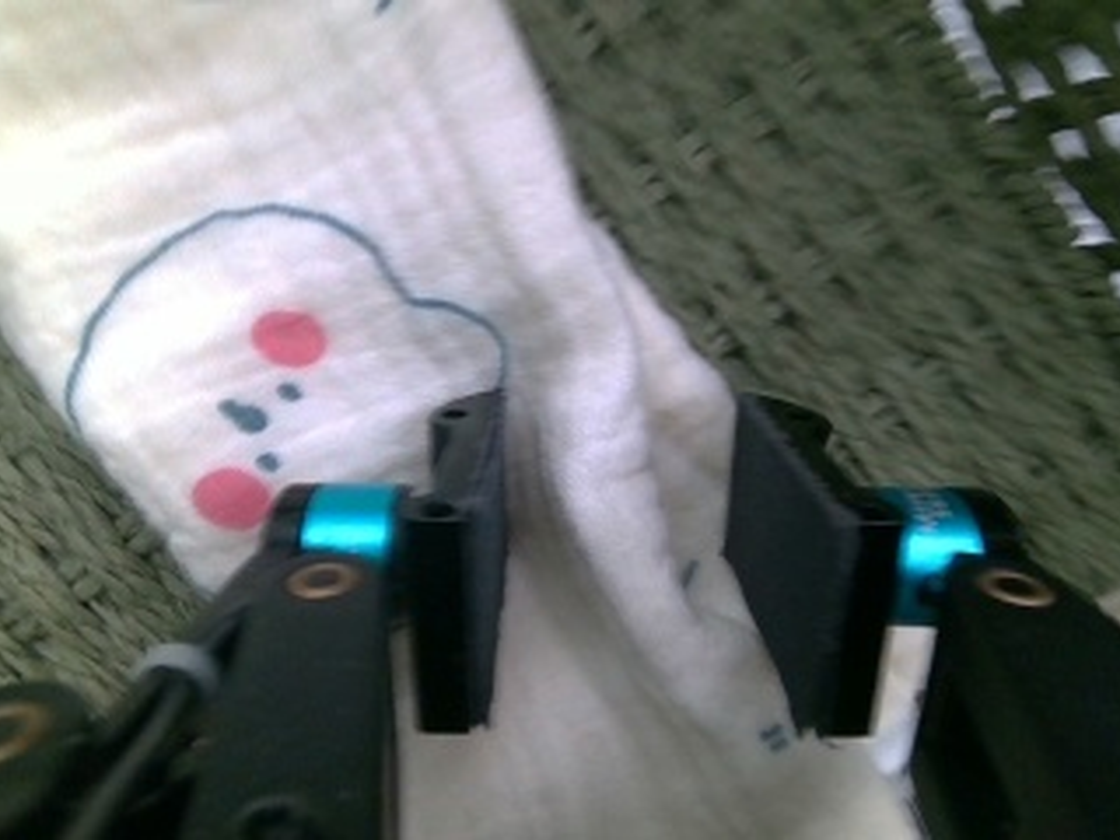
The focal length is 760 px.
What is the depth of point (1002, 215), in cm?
12.2
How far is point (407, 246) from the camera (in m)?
0.106
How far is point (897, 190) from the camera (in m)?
0.121
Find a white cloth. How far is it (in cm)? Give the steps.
Position in the image: (239, 194)
Endpoints: (173, 541), (629, 274)
Size in pixels = √((629 - 173)² + (541 - 274)²) = 528 px
Real size ≈ 7.3 cm
Depth = focal length · real size / size in pixels = 760 · 7.3 / 528 = 10.5 cm
